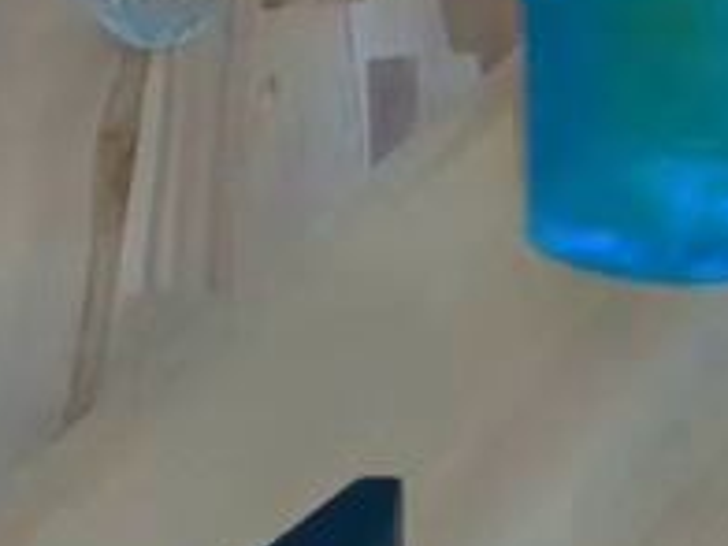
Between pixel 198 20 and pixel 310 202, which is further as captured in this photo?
pixel 198 20

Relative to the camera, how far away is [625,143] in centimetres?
23.5

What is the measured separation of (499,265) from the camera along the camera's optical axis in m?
0.34

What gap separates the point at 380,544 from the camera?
8.8cm

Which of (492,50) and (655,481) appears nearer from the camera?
(655,481)

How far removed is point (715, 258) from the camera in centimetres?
24.1

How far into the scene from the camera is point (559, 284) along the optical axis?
338 mm

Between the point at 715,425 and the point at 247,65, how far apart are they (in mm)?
265

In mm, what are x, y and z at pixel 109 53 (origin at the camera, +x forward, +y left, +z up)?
(509, 102, 89)

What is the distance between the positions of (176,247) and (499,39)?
156 mm

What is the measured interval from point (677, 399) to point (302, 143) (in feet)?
0.66

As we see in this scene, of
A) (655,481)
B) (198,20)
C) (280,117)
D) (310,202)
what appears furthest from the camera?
(198,20)

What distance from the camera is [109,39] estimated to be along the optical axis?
51.7 cm

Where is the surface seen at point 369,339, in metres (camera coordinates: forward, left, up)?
(0.333, -0.002, -0.018)

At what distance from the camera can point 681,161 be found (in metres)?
0.23

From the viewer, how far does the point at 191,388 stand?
32.9 centimetres

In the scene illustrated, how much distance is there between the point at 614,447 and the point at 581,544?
29 millimetres
